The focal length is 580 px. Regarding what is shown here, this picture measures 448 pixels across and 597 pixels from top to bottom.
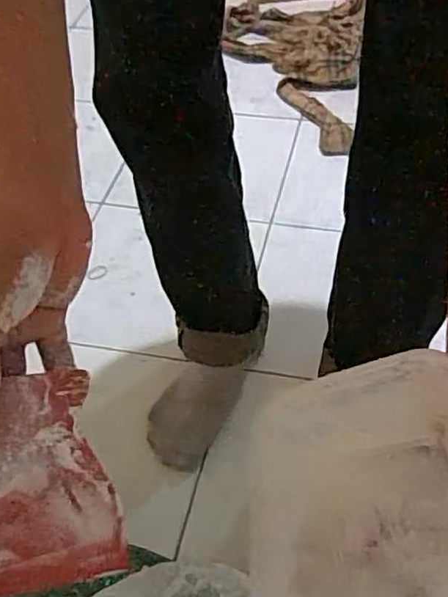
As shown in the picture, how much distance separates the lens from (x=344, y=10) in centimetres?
142.8

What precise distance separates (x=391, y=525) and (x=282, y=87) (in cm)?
107.5

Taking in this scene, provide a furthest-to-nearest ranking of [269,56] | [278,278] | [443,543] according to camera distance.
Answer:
1. [269,56]
2. [278,278]
3. [443,543]

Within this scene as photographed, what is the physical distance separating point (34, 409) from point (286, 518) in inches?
5.71

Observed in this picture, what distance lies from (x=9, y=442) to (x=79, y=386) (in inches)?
1.74

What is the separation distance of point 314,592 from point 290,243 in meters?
0.844

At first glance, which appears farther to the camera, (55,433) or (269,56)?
(269,56)

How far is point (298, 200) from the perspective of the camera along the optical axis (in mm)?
1097

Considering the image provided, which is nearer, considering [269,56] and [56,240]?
[56,240]

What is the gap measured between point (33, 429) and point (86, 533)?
6.0 cm

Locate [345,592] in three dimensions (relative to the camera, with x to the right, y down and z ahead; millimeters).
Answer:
(62, 148, 275)

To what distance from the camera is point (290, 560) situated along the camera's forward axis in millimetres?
293

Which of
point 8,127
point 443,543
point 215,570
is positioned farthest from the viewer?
point 215,570

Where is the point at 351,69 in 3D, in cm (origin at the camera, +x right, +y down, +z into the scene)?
(25.8, -45.0, 122.9)

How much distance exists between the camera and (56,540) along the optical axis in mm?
285

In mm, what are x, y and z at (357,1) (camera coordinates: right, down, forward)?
(310, -672, 1434)

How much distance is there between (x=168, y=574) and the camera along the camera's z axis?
1.073 ft

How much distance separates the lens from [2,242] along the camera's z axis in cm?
27.6

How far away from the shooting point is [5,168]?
291 millimetres

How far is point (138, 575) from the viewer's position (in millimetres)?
319

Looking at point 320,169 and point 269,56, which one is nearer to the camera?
point 320,169

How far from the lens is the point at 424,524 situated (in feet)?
0.917

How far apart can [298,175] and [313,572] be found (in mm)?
913
